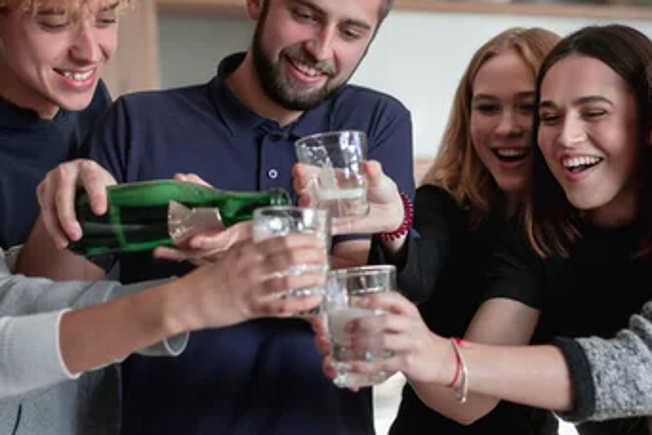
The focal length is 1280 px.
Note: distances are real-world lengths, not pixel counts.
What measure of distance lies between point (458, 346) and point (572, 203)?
13.9 inches

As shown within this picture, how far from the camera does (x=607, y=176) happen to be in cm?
160

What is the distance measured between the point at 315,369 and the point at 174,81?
2.66m

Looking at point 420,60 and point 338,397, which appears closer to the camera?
point 338,397

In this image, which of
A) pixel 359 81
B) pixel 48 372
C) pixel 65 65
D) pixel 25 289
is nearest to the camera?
pixel 48 372

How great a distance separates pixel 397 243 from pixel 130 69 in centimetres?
217

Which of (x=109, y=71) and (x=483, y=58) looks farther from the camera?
(x=109, y=71)

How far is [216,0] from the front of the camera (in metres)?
3.76

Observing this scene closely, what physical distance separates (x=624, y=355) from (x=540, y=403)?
4.1 inches

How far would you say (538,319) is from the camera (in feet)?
5.40

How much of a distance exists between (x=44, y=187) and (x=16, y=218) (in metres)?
0.31

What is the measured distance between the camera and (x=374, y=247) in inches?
59.0

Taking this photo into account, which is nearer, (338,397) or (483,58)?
(338,397)

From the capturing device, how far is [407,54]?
417 centimetres

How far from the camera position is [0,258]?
4.73ft

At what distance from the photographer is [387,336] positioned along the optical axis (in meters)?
1.25

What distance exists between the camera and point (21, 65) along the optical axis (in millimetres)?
1633

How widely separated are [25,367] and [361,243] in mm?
515

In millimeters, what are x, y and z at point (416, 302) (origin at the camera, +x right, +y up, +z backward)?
(112, -105, -1594)

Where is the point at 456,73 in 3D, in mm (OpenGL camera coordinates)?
(433, 477, -4242)

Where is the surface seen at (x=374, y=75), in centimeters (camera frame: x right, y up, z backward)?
(16, 46, -413)

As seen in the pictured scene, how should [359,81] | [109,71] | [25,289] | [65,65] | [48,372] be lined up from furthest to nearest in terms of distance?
[359,81] → [109,71] → [65,65] → [25,289] → [48,372]

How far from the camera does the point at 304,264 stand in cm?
109
